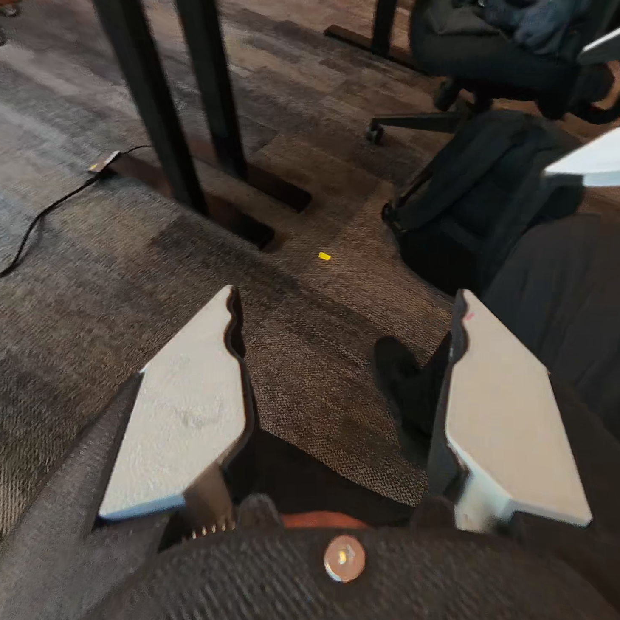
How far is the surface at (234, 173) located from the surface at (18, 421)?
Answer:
about 83.7 cm
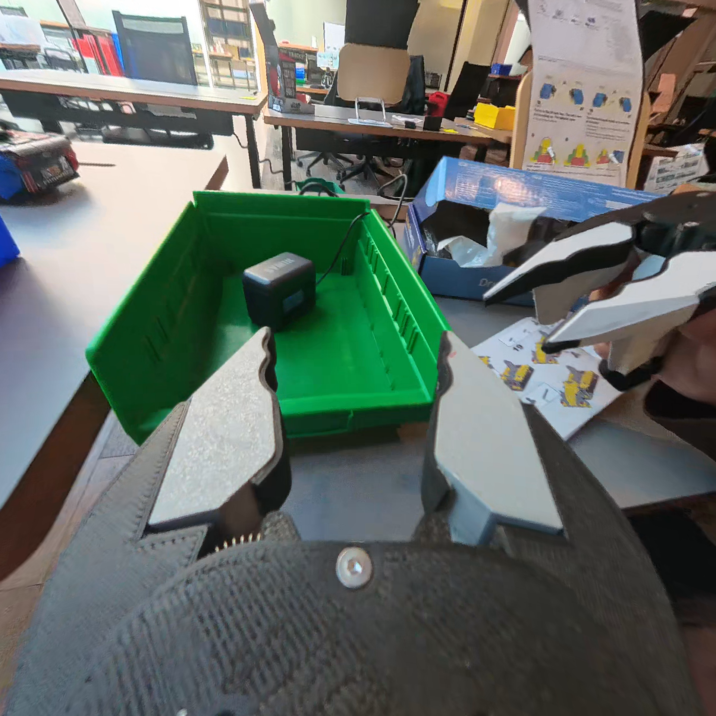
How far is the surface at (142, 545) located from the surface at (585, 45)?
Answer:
about 97.6 cm
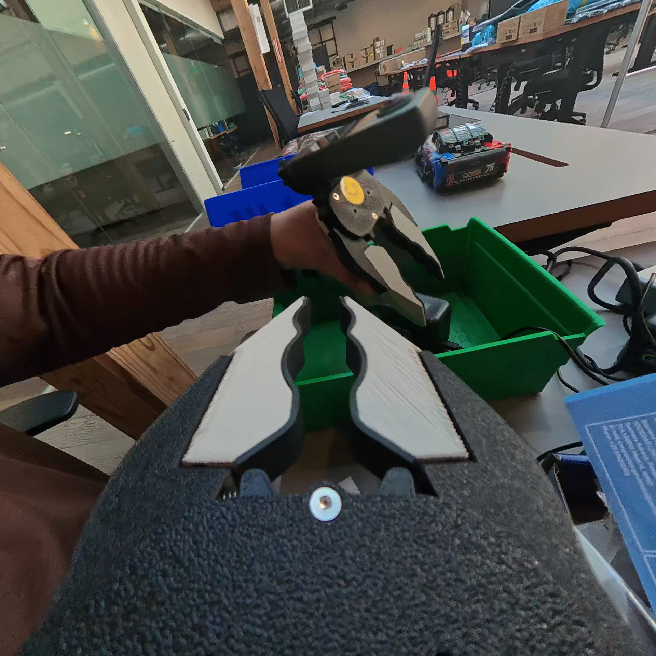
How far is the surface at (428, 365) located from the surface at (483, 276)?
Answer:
about 31.4 cm
